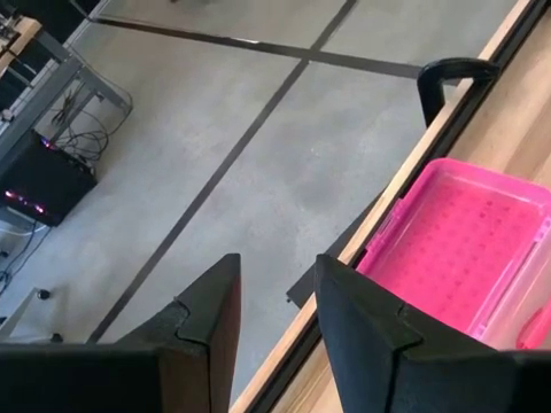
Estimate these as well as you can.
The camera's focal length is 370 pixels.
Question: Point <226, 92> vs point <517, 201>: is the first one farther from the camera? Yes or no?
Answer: yes

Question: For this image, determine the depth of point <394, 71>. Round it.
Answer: 1.8 m

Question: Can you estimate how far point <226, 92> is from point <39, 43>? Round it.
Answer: 1.2 m

